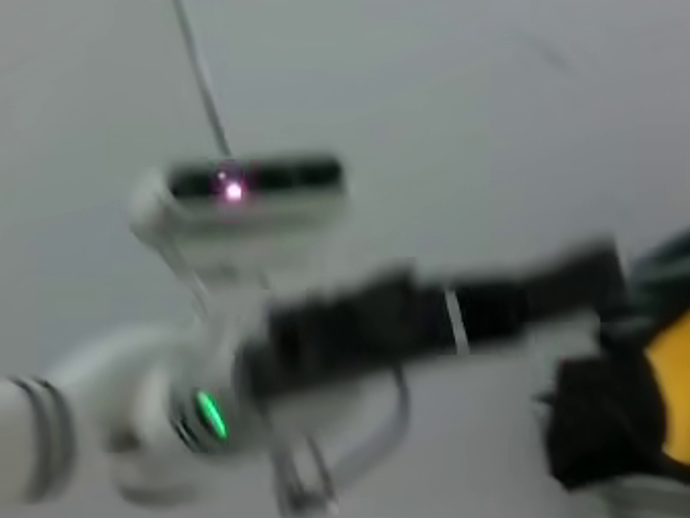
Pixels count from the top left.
- Distance, the surface at <3, 43> to the surface at <35, 115>, in cm?
- 5.3 cm
- Give an estimate of the distance between the surface at <25, 176> and the surface at <25, 31>. I need it in cm.
- 9.8 cm
- What's the camera depth reading for the surface at <25, 31>, in cm?
- 81.1 cm
- please estimate depth for the surface at <674, 127>
I need it in cm.
- 85.3 cm
